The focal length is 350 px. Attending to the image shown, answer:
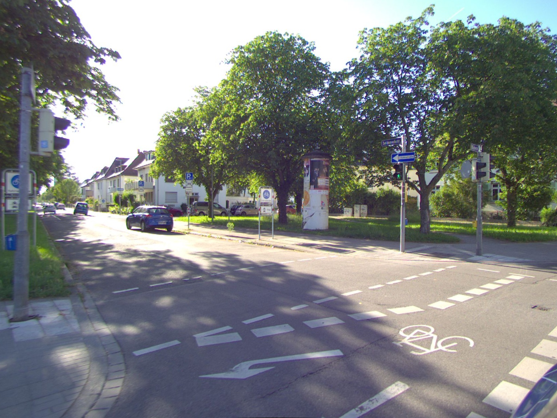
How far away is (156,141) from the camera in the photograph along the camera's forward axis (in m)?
29.1

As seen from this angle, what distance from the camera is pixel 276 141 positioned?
21.2 meters

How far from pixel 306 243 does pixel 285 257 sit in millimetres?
3115

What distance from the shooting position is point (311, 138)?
20.3 metres

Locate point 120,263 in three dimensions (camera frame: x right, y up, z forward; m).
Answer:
(-4.15, -1.38, 9.04)

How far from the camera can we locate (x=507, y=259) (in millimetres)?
9846

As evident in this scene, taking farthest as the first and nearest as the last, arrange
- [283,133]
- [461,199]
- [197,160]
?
[461,199], [197,160], [283,133]

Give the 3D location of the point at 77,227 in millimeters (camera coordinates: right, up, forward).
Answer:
(-12704, -1145, 21667)

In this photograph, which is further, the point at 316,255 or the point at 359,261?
the point at 316,255

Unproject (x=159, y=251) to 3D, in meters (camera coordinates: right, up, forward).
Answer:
(-3.79, -1.29, 11.01)

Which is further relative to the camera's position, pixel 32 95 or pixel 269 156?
pixel 269 156

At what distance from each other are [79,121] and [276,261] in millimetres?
16802

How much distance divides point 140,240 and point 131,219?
24.8ft

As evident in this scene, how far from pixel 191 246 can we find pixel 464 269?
8.33 meters

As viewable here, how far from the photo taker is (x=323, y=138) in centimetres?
2039

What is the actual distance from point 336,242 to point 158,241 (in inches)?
272

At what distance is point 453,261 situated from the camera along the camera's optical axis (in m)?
9.43

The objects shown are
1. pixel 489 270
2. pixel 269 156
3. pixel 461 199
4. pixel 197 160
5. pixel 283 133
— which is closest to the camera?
pixel 489 270

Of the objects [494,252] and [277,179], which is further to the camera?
[277,179]

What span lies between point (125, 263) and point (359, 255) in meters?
6.67

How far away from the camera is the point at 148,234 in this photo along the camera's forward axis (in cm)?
1663

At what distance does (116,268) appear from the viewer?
8.28m

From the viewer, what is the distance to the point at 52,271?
6.72 metres
